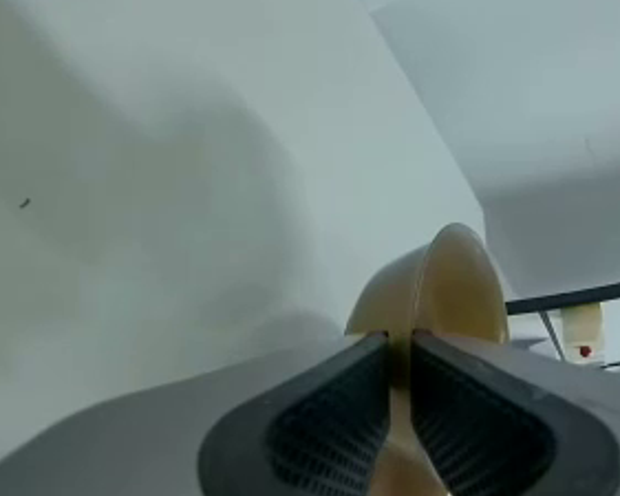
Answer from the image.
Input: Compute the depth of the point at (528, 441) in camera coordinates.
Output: ~61 mm
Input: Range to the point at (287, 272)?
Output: ~206 mm
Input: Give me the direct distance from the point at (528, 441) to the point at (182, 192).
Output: ~159 mm
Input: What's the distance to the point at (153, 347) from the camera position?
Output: ~140 mm
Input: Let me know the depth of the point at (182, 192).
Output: ~157 mm
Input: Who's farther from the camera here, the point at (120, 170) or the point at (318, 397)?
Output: the point at (120, 170)
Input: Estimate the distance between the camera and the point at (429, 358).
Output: ~99 mm
